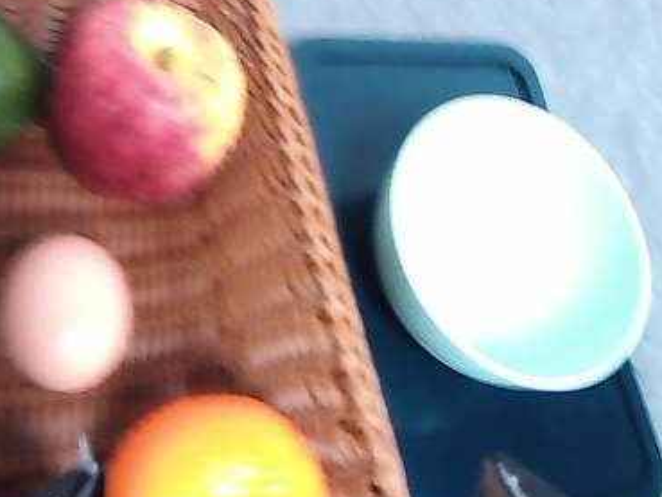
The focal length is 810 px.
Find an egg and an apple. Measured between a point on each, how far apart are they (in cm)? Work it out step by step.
Egg: at (69, 311), depth ≈ 28.3 cm
Apple: at (148, 99), depth ≈ 28.7 cm
Gap in the image plane ≈ 7.9 cm
Depth gap = 28.7 - 28.3 = 0.4 cm
Straight-line distance = √(gap in the image plane² + depth gap²) = √(7.9² + 0.4²) = 7.9 cm
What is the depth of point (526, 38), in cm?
50.2
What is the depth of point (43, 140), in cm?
33.8
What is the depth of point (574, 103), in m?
0.501
